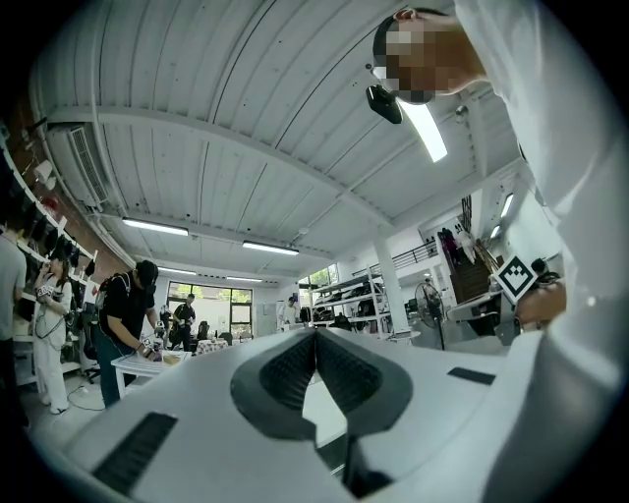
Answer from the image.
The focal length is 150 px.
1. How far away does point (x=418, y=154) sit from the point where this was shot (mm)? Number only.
1515
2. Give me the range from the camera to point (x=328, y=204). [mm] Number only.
2387
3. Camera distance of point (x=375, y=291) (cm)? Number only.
261.7
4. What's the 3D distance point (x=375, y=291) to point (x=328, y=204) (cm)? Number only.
180.9
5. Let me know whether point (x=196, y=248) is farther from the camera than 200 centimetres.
Yes
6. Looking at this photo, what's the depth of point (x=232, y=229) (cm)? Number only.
265.1
